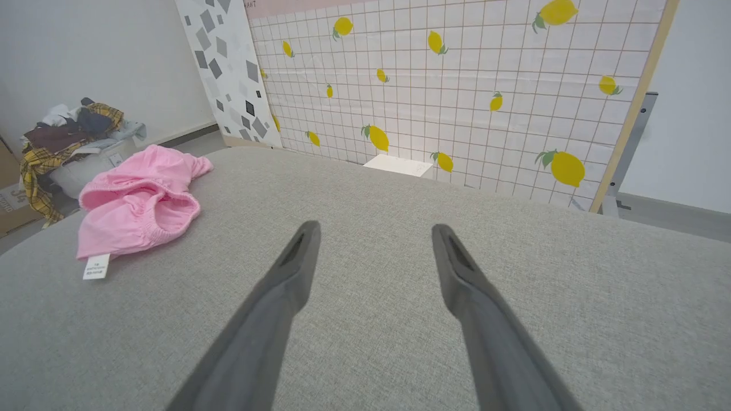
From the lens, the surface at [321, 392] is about 0.18 m away.
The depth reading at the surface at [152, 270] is 0.30 m.
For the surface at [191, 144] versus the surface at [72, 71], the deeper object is the surface at [191, 144].
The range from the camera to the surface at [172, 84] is 1.62 m.
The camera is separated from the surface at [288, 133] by 1.23 m.
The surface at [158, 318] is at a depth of 0.24 m.
